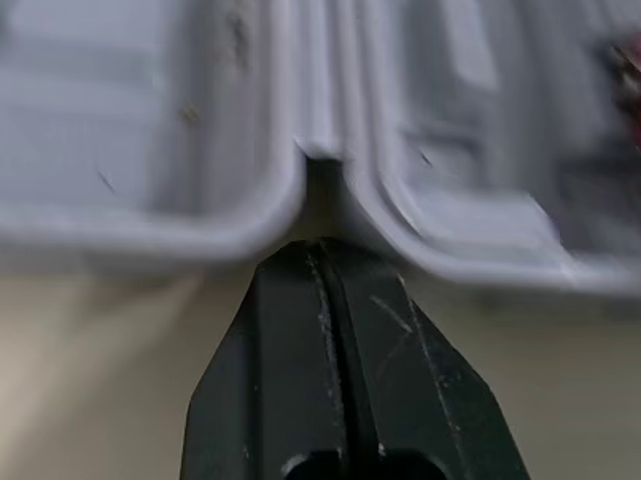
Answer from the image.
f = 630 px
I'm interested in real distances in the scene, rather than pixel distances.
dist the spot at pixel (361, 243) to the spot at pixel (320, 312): 0.021 metres
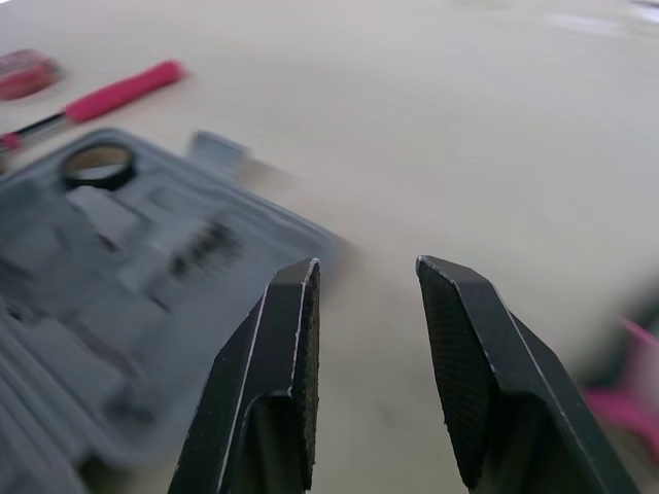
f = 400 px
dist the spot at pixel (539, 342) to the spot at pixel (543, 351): 0.002 metres
